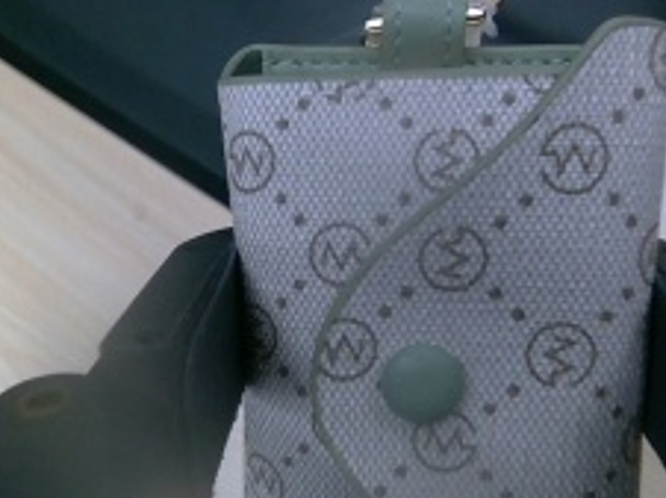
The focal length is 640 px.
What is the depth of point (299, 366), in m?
0.084
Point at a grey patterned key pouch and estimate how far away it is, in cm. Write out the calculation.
Pixel: (443, 166)
Opposite edges: (246, 290), (649, 290)
Apparent span = 649 - 246 = 403 px
Actual span ≈ 5.2 cm
Distance = focal length * actual span / apparent span = 640 * 5.2 / 403 = 8.3 cm
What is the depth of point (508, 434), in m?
0.081
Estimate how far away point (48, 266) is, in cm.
24.8
